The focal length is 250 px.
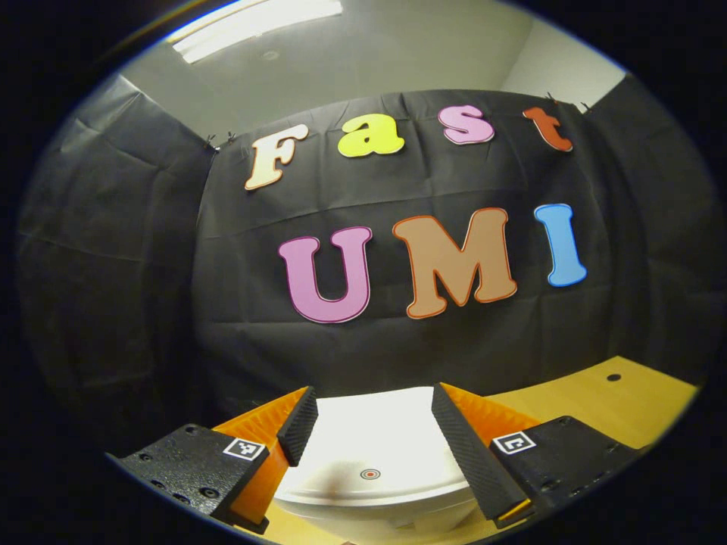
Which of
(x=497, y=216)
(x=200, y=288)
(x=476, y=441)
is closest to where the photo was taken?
(x=476, y=441)

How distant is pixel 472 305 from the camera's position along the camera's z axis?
0.603 m

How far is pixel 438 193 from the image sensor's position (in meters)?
0.621

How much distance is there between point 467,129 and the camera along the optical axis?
0.616 metres

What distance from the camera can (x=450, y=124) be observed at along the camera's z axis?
0.636 m

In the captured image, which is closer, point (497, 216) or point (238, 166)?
point (497, 216)

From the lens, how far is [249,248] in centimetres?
72.3

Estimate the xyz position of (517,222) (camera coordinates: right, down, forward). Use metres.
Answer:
(0.443, -0.167, 0.574)

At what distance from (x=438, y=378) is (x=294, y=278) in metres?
0.545

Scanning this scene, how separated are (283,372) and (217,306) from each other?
341 mm

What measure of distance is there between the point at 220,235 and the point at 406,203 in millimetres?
651

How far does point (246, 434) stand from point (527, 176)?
2.788 feet

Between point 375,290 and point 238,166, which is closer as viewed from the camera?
point 375,290

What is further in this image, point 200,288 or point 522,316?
point 200,288

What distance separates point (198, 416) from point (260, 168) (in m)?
1.060

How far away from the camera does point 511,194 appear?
57.2 centimetres

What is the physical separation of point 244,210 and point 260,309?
39.7cm

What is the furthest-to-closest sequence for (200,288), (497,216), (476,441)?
1. (200,288)
2. (497,216)
3. (476,441)

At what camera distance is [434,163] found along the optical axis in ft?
2.104

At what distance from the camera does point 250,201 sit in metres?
0.748

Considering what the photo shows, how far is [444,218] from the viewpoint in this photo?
60.6 centimetres

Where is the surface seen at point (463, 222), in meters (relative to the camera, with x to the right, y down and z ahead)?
(0.270, -0.156, 0.597)

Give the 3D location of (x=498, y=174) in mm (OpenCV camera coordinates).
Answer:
(402, -336, 579)
